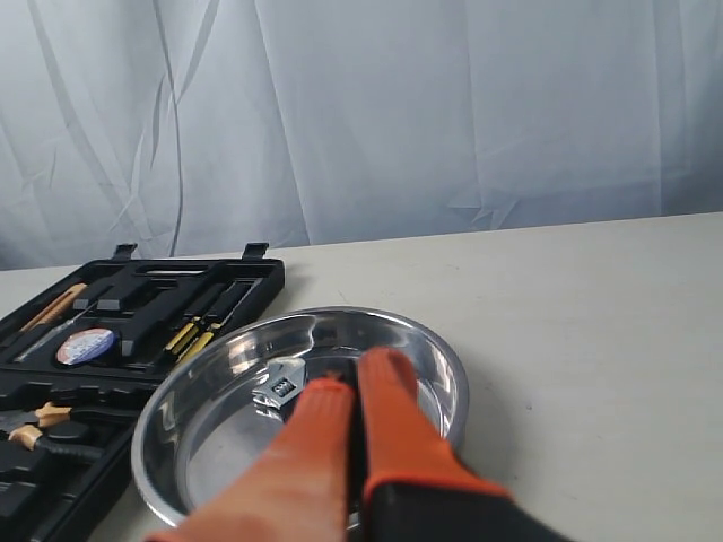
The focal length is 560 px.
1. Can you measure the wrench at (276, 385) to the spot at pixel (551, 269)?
Estimated: 12.3 inches.
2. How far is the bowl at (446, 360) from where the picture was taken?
Around 16.1 inches.
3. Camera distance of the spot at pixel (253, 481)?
That's 2.8 inches.
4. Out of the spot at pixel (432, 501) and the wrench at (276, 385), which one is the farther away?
It would be the wrench at (276, 385).
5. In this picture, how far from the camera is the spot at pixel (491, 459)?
That's 14.6 inches.
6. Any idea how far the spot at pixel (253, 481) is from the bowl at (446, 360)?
Roughly 13.8 inches in a straight line.
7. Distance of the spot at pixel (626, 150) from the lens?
Looks like 28.9 inches.
